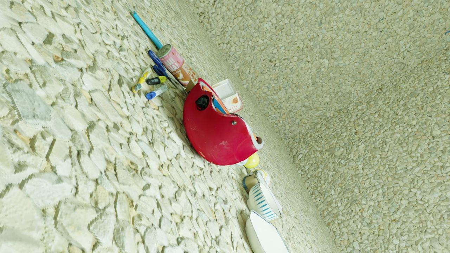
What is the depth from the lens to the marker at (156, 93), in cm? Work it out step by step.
Opposite edges: (146, 97), (167, 87)
Actual span across the view ≈ 5.9 cm
Span in pixels = √((167 − 146)² + (97 − 87)²) = 23 px
Focal length ≈ 320 px
Distance from the camera = focal length × actual span ÷ span in pixels = 320 × 5.9 ÷ 23 = 82.1 cm
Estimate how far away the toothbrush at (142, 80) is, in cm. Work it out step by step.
Opposite edges: (150, 68), (133, 92)
Actual span across the view ≈ 6.8 cm
Span in pixels = √((150 − 133)² + (92 − 68)²) = 29 px
Distance from the camera = focal length × actual span ÷ span in pixels = 320 × 6.8 ÷ 29 = 75.0 cm
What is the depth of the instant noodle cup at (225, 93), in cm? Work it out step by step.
Opposite edges: (219, 82), (238, 110)
Actual span across the view ≈ 13.5 cm
Span in pixels = √((238 − 219)² + (110 − 82)²) = 34 px
Distance from the camera = focal length × actual span ÷ span in pixels = 320 × 13.5 ÷ 34 = 127.1 cm
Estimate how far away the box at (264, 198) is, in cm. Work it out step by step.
Opposite edges: (251, 172), (273, 220)
Actual span across the view ≈ 17.5 cm
Span in pixels = √((273 − 251)² + (220 − 172)²) = 53 px
Distance from the camera = focal length × actual span ÷ span in pixels = 320 × 17.5 ÷ 53 = 105.7 cm
